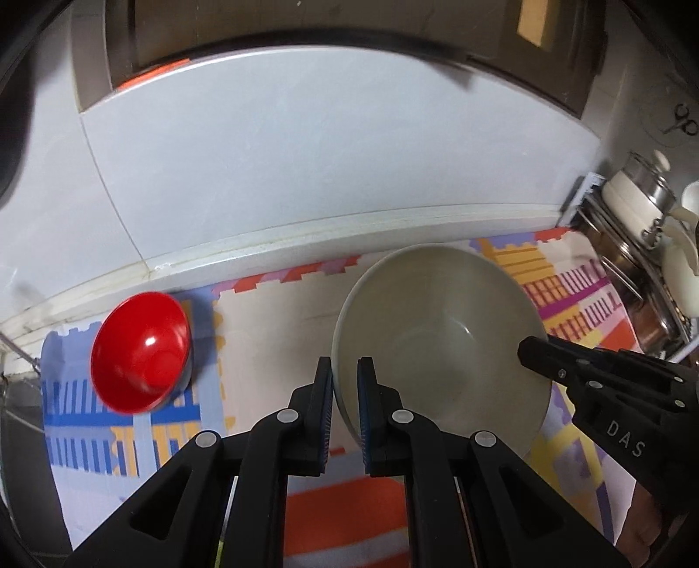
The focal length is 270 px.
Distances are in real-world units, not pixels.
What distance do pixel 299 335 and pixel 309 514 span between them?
16.7 centimetres

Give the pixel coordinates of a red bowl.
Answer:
(142, 351)

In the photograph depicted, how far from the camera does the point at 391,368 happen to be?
0.470 feet

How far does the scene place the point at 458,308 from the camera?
15.5 centimetres

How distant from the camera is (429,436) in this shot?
0.216 ft

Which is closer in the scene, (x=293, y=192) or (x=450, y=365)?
(x=450, y=365)

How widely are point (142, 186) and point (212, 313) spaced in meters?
0.15

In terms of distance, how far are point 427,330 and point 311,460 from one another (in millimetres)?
110

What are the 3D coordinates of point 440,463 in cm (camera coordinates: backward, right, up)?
(-5.5, 2.4, -4.2)

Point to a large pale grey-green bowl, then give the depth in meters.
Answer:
(441, 336), 0.154 meters

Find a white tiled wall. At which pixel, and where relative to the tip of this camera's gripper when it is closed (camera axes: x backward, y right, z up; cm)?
(328,153), offset (-8.7, -1.6, 16.5)

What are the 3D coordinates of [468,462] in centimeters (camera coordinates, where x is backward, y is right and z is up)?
(-6.1, 3.5, -4.7)

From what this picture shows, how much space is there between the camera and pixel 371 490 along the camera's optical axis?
179 millimetres

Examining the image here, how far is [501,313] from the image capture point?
0.14 meters

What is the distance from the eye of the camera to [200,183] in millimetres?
196

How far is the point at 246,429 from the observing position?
201mm

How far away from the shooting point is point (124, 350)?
0.19m

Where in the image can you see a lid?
[648,179]

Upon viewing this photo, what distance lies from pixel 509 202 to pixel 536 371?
33.2 cm

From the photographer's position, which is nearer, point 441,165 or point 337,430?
point 337,430

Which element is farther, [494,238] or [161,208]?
[494,238]
